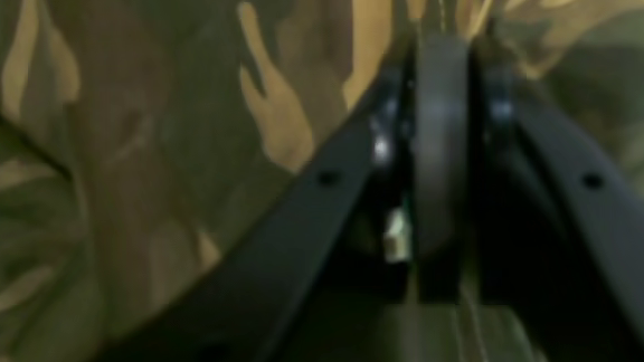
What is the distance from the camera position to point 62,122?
8.50 inches

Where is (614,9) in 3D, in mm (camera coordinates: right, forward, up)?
(59, 114, 35)

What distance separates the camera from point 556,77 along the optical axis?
0.123 metres

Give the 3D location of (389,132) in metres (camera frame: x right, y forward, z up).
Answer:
(0.010, 0.091, 0.007)

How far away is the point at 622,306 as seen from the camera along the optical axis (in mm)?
57

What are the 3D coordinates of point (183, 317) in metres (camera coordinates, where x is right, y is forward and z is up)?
(-0.013, 0.066, -0.013)

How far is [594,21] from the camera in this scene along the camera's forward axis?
117 millimetres

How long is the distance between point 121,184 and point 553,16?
0.127 metres

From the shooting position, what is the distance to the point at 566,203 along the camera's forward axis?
0.071 metres

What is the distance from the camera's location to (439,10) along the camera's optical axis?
0.129 m

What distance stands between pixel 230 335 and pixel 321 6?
0.322 feet

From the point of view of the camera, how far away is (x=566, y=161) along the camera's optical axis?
0.252 feet

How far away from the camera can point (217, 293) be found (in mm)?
69

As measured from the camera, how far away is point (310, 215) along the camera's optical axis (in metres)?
0.078
